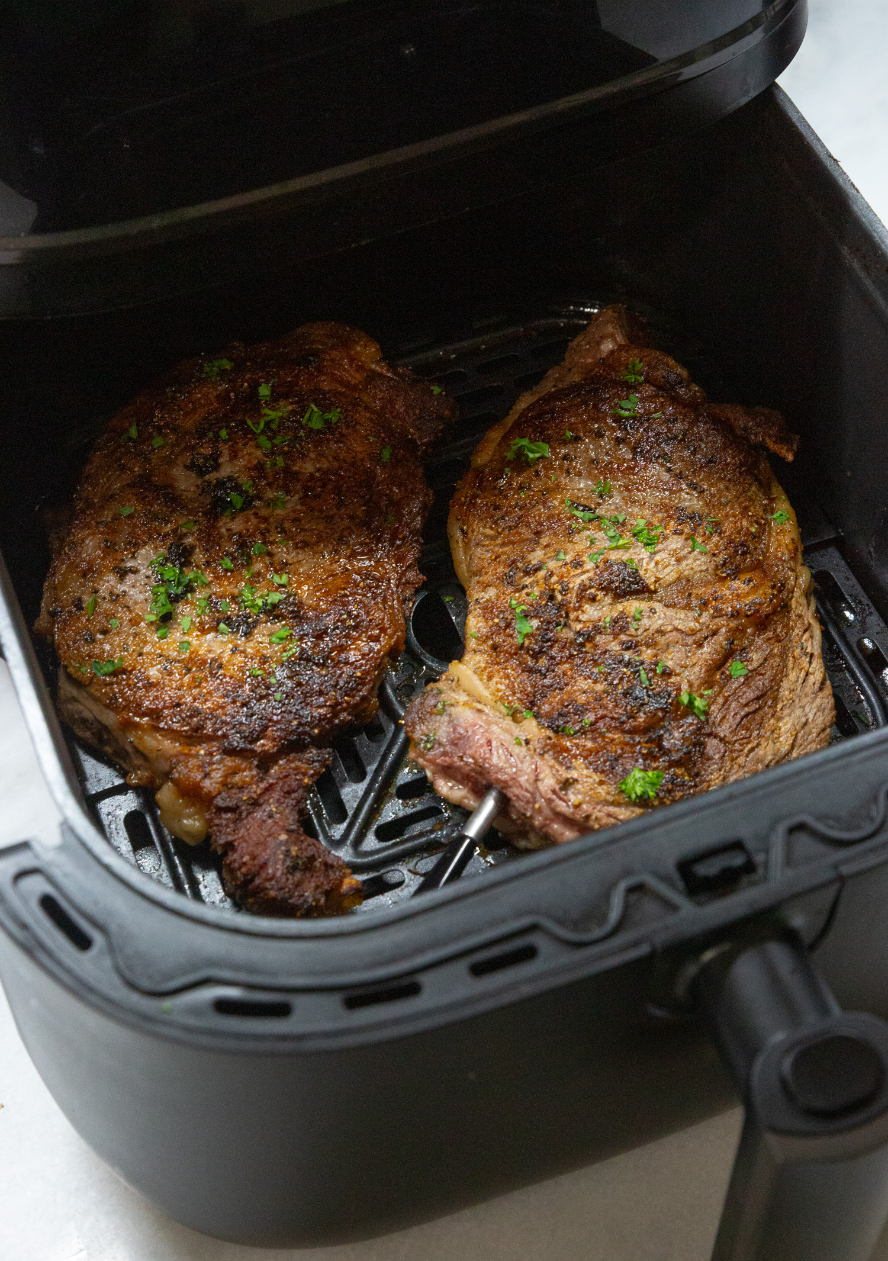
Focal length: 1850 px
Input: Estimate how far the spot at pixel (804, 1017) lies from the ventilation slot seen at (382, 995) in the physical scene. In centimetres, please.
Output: 9.7 centimetres
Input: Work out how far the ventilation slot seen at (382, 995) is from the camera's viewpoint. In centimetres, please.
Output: 43.1 centimetres
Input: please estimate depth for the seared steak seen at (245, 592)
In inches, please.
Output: 22.0 inches
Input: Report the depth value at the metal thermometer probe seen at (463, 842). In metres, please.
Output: 0.530 metres
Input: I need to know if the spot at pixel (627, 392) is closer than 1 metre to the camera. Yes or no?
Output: Yes
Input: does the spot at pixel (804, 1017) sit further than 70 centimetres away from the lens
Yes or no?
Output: No
